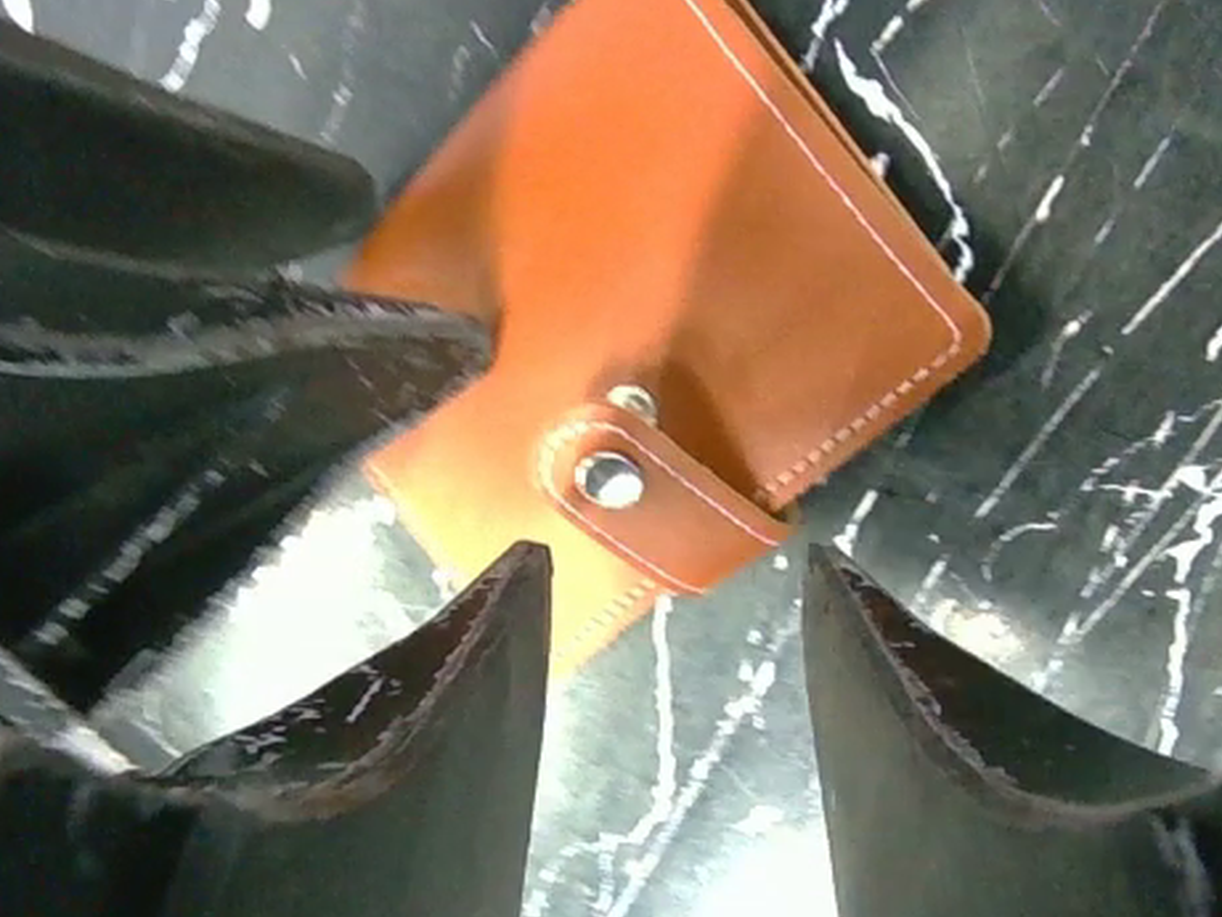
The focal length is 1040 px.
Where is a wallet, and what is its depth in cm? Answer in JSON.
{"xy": [719, 308], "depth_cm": 15.1}
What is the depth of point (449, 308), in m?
0.174
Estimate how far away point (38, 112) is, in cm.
13.6
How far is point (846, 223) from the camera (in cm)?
13.9
